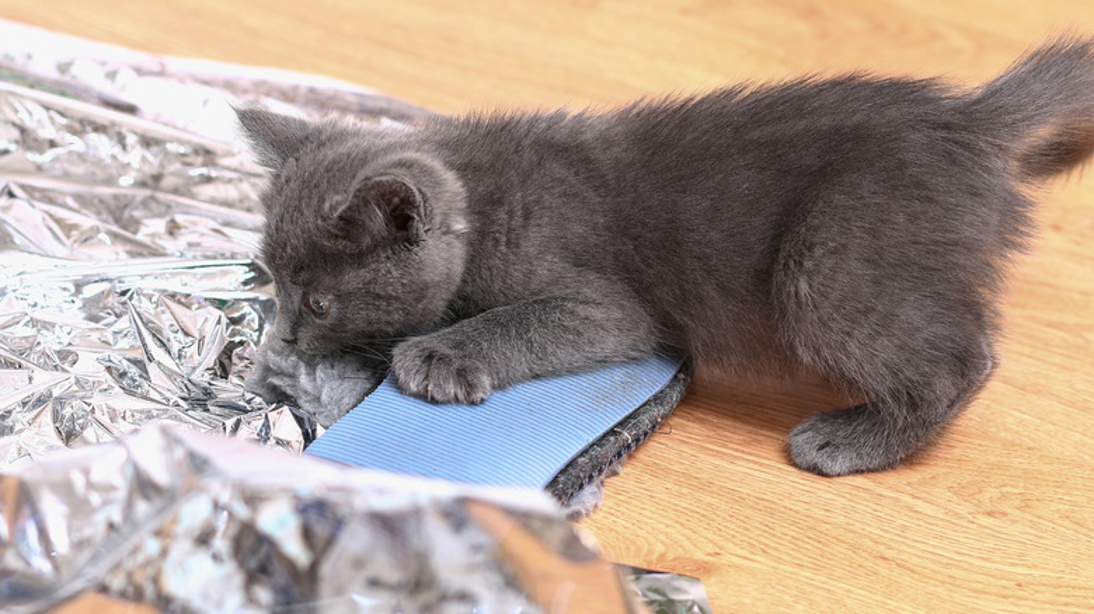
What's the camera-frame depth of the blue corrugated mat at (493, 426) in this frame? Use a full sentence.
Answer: Looking through the camera, the blue corrugated mat at (493, 426) is about 48.3 centimetres away.
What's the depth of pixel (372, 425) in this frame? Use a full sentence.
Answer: Looking through the camera, pixel (372, 425) is about 48.3 centimetres away.
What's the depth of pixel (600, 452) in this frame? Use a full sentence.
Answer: Looking through the camera, pixel (600, 452) is about 48.8 centimetres away.
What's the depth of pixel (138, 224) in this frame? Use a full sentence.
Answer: Looking through the camera, pixel (138, 224) is about 58.9 centimetres away.
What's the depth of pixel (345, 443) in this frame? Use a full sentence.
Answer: Looking through the camera, pixel (345, 443) is about 47.6 centimetres away.
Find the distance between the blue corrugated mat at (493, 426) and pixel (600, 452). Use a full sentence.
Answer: The real-world distance between the blue corrugated mat at (493, 426) and pixel (600, 452) is approximately 3.5 centimetres.
